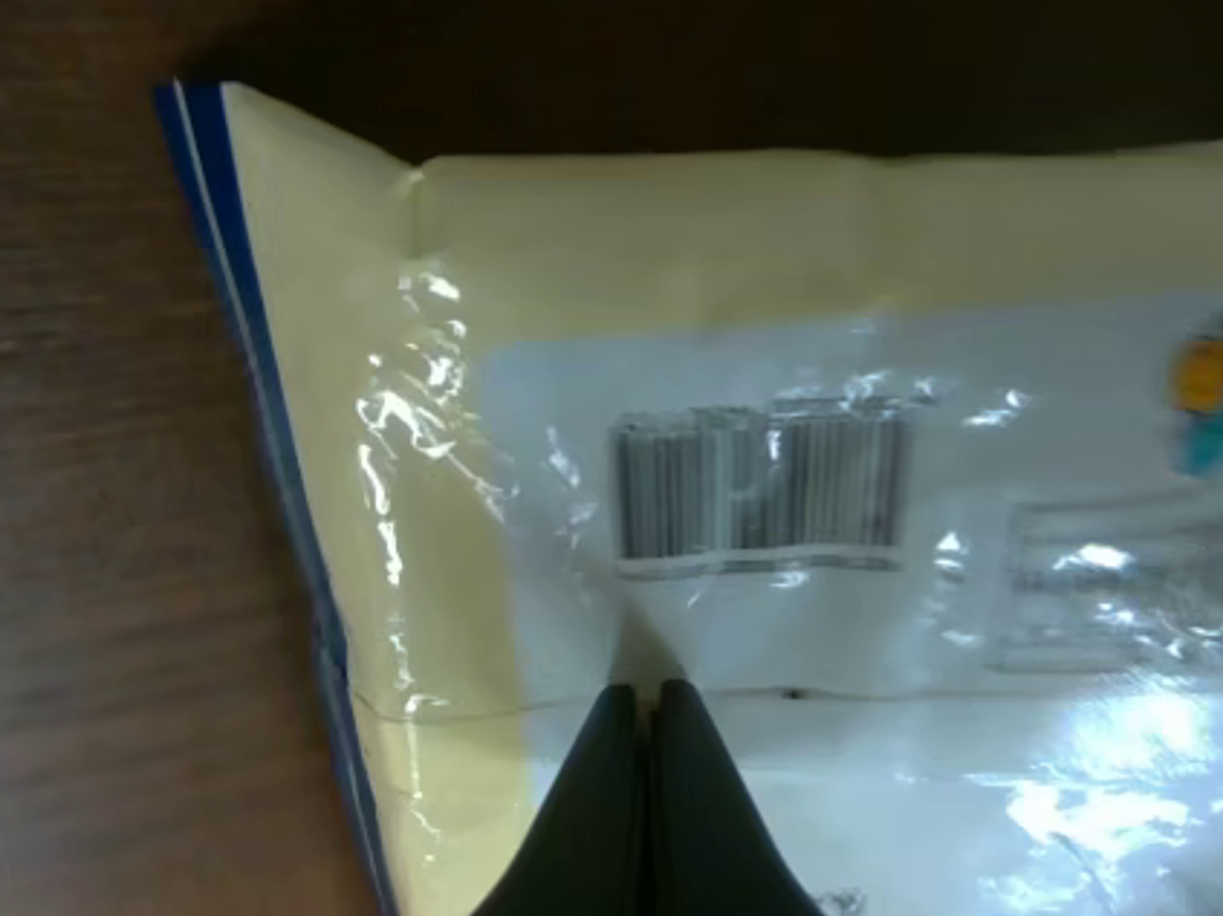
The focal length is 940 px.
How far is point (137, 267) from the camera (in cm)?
9.0
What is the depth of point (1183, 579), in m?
0.112
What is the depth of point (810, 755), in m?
0.112
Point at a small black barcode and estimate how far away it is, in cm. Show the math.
Location: (741, 481)
Opposite edges: (614, 481), (900, 477)
Size in pixels = √((900 - 614)² + (481 - 477)²) = 286 px
Real size ≈ 3.0 cm
Distance = focal length · real size / size in pixels = 940 · 3.0 / 286 = 9.9 cm
